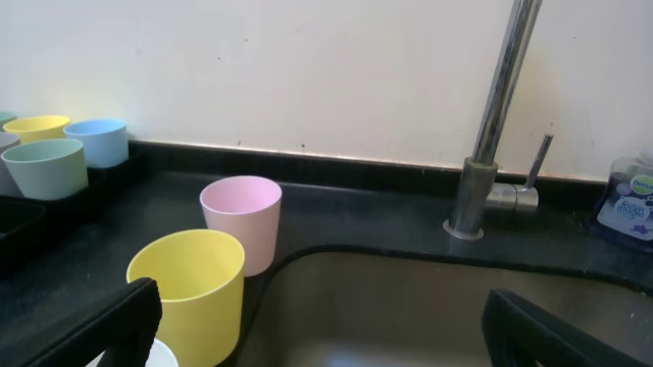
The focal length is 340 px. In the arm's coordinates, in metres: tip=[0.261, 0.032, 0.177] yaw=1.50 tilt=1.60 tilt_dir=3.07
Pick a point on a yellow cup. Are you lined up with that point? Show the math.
Yellow cup: at (194, 260)
Spot straight below the gripper: below the image
Error right in the image ~ -0.105 m
Error up in the image ~ 0.131 m
Image right, in the arm's axes = (cos(yaw), sin(yaw)) = (cos(1.50), sin(1.50)) = (0.071, 0.997)
Image up, in the arm's axes = (-sin(yaw), cos(yaw)) = (-0.997, 0.071)
Move = error right * image right + error up * image up = -0.105 * (0.071, 0.997) + 0.131 * (-0.997, 0.071) = (-0.138, -0.095) m
Goal = tip + move = (0.261, 0.032) + (-0.138, -0.095) = (0.123, -0.063) m
Distance to move = sqrt((-0.138)**2 + (-0.095)**2) = 0.168 m
Lined up (within 0.02 m)? 0.168 >= 0.02, so no
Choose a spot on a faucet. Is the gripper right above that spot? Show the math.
Faucet: at (484, 194)
Spot straight below the gripper: below the image
Error right in the image ~ 0.173 m
Error up in the image ~ 0.256 m
Image right, in the arm's axes = (cos(yaw), sin(yaw)) = (cos(1.50), sin(1.50)) = (0.071, 0.997)
Image up, in the arm's axes = (-sin(yaw), cos(yaw)) = (-0.997, 0.071)
Move = error right * image right + error up * image up = 0.173 * (0.071, 0.997) + 0.256 * (-0.997, 0.071) = (-0.243, 0.191) m
Goal = tip + move = (0.261, 0.032) + (-0.243, 0.191) = (0.018, 0.223) m
Distance to move = sqrt((-0.243)**2 + 0.191**2) = 0.309 m
Lined up (within 0.02 m)? 0.309 >= 0.02, so no
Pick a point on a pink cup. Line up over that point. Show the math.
Pink cup: at (241, 198)
Spot straight below the gripper: below the image
Error right in the image ~ -0.090 m
Error up in the image ~ 0.228 m
Image right, in the arm's axes = (cos(yaw), sin(yaw)) = (cos(1.50), sin(1.50)) = (0.071, 0.997)
Image up, in the arm's axes = (-sin(yaw), cos(yaw)) = (-0.997, 0.071)
Move = error right * image right + error up * image up = -0.090 * (0.071, 0.997) + 0.228 * (-0.997, 0.071) = (-0.234, -0.074) m
Goal = tip + move = (0.261, 0.032) + (-0.234, -0.074) = (0.027, -0.042) m
Distance to move = sqrt((-0.234)**2 + (-0.074)**2) = 0.245 m
Already lined up (within 0.02 m)? 0.245 >= 0.02, so no
